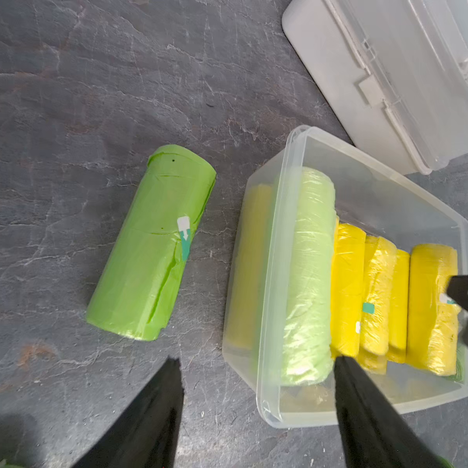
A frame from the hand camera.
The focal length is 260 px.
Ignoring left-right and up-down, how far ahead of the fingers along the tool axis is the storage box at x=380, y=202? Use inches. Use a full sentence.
Along the tool axis, the storage box at x=380, y=202 sits beyond the tool tip by 8.6 in.
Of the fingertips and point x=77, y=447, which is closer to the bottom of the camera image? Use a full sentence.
Point x=77, y=447 is nearer the bottom of the camera image than the fingertips.
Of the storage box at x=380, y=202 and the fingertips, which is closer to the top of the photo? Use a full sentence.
The storage box at x=380, y=202 is nearer the top of the photo than the fingertips.
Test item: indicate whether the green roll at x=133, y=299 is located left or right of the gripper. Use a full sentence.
Relative to my fingers, the green roll at x=133, y=299 is on my left.
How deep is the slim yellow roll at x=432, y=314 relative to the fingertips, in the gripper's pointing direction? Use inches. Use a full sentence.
Counting only the direction the gripper points, the slim yellow roll at x=432, y=314 is ahead of the jaw tips by 6.5 in.
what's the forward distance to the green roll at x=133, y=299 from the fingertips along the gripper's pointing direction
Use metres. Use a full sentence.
Along the gripper's pointing direction, the green roll at x=133, y=299 lies ahead of the fingertips by 0.063 m.
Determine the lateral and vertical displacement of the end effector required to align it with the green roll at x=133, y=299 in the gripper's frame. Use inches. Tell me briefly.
Shift 3.0 in to the left and 0.9 in down.
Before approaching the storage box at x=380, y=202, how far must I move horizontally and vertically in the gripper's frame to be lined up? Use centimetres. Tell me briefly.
Go 14.4 cm to the right and 2.4 cm down.
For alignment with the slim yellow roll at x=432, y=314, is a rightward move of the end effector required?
yes
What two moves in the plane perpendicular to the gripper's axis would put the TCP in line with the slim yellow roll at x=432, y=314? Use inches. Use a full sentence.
The gripper should go 8.0 in to the right and 5.2 in down.
